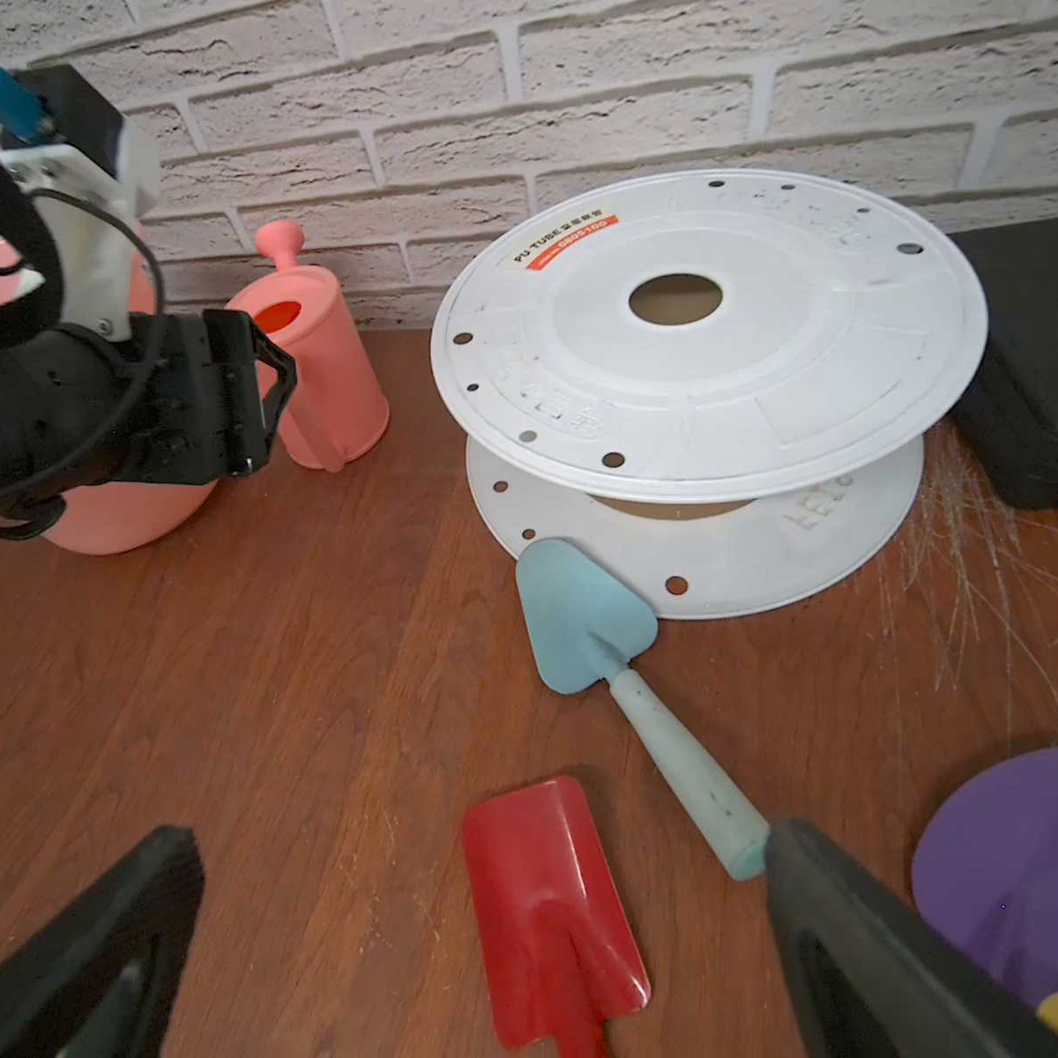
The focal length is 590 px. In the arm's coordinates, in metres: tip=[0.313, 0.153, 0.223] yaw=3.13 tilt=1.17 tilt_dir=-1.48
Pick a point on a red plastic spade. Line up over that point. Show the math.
Red plastic spade: at (568, 975)
Spot straight below the gripper: (602, 981)
Gap right in the picture ≈ -0.014 m
Gap up in the picture ≈ 0.002 m
Picture right, in the arm's axes = (cos(yaw), sin(yaw)) = (cos(3.13), sin(3.13)) = (-1.000, 0.012)
Picture up, in the arm's axes = (-sin(yaw), cos(yaw)) = (-0.012, -1.000)
Move = gap right · picture right + gap up · picture up = -0.014 · (-1.000, 0.012) + 0.002 · (-0.012, -1.000) = (0.014, -0.002) m
Target = tip + move = (0.313, 0.153) + (0.014, -0.002) = (0.327, 0.151) m
Length of the move = √(0.014² + (-0.002)²) = 0.014 m
Lined up before moving (within 0.02 m)? 0.014 < 0.02, so yes
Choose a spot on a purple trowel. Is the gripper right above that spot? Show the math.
Purple trowel: at (1032, 883)
Spot straight below the gripper: (602, 981)
Gap right in the picture ≈ 0.176 m
Gap up in the picture ≈ 0.029 m
Picture right, in the arm's axes = (cos(yaw), sin(yaw)) = (cos(3.13), sin(3.13)) = (-1.000, 0.012)
Picture up, in the arm's axes = (-sin(yaw), cos(yaw)) = (-0.012, -1.000)
Move = gap right · picture right + gap up · picture up = 0.176 · (-1.000, 0.012) + 0.029 · (-0.012, -1.000) = (-0.176, -0.027) m
Target = tip + move = (0.313, 0.153) + (-0.176, -0.027) = (0.137, 0.126) m
Length of the move = √((-0.176)² + (-0.027)²) = 0.178 m
Lined up (within 0.02 m)? 0.178 ≥ 0.02, so no
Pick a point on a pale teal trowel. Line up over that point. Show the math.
Pale teal trowel: at (592, 626)
Spot straight below the gripper: (602, 981)
Gap right in the picture ≈ 0.012 m
Gap up in the picture ≈ 0.155 m
Picture right, in the arm's axes = (cos(yaw), sin(yaw)) = (cos(3.13), sin(3.13)) = (-1.000, 0.012)
Picture up, in the arm's axes = (-sin(yaw), cos(yaw)) = (-0.012, -1.000)
Move = gap right · picture right + gap up · picture up = 0.012 · (-1.000, 0.012) + 0.155 · (-0.012, -1.000) = (-0.014, -0.155) m
Target = tip + move = (0.313, 0.153) + (-0.014, -0.155) = (0.299, -0.002) m
Length of the move = √((-0.014)² + (-0.155)²) = 0.156 m
Lined up before moving (within 0.02 m)? 0.156 ≥ 0.02, so no
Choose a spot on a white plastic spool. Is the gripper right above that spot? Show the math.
White plastic spool: at (779, 402)
Spot straight below the gripper: (602, 981)
Gap right in the picture ≈ 0.119 m
Gap up in the picture ≈ 0.208 m
Picture right, in the arm's axes = (cos(yaw), sin(yaw)) = (cos(3.13), sin(3.13)) = (-1.000, 0.012)
Picture up, in the arm's axes = (-sin(yaw), cos(yaw)) = (-0.012, -1.000)
Move = gap right · picture right + gap up · picture up = 0.119 · (-1.000, 0.012) + 0.208 · (-0.012, -1.000) = (-0.121, -0.207) m
Target = tip + move = (0.313, 0.153) + (-0.121, -0.207) = (0.192, -0.054) m
Length of the move = √((-0.121)² + (-0.207)²) = 0.240 m
Lined up (within 0.02 m)? 0.240 ≥ 0.02, so no
